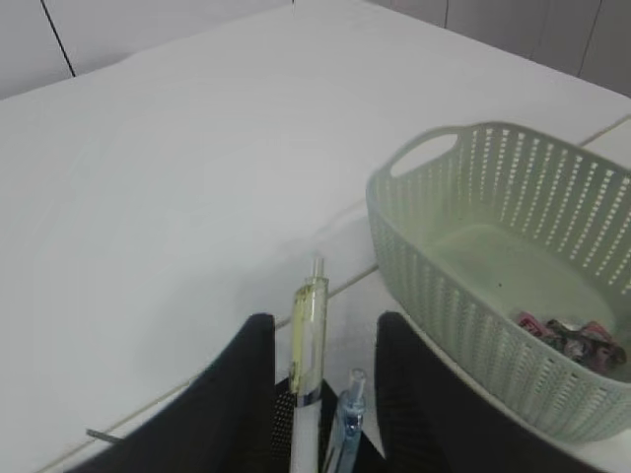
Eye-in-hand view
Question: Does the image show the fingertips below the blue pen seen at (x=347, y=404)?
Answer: No.

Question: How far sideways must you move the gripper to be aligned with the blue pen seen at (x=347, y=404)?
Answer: Laterally, the blue pen seen at (x=347, y=404) lies away from the gripper tips by 1.0 centimeters to the right.

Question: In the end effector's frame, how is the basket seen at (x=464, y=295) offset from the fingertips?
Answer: Using the gripper's own axes, the move from the fingertips to the basket seen at (x=464, y=295) is 7.7 centimeters to the right, 5.9 centimeters down and 13.1 centimeters forward.

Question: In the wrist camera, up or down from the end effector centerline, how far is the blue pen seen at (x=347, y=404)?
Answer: The tool-frame vertical offset from the gripper line to the blue pen seen at (x=347, y=404) comes out to 6.3 centimeters down.

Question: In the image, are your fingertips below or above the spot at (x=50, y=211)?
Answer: In the image, the fingertips are below the spot at (x=50, y=211).

